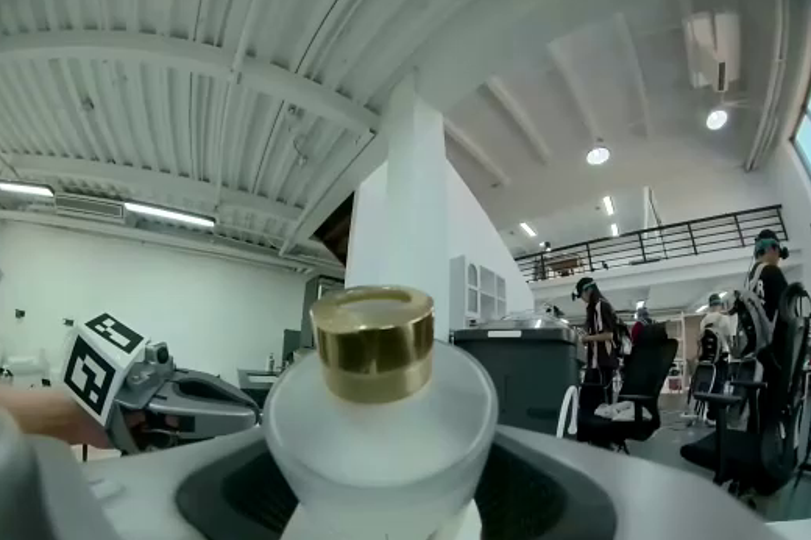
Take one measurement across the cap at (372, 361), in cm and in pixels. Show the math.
True span ≈ 4.0 cm
Edge pixels: (372, 286), (372, 403)
Span in pixels = 403 − 286 = 117 px
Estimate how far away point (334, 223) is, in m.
2.438
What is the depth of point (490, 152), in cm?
433.3
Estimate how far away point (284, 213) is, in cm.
233.9
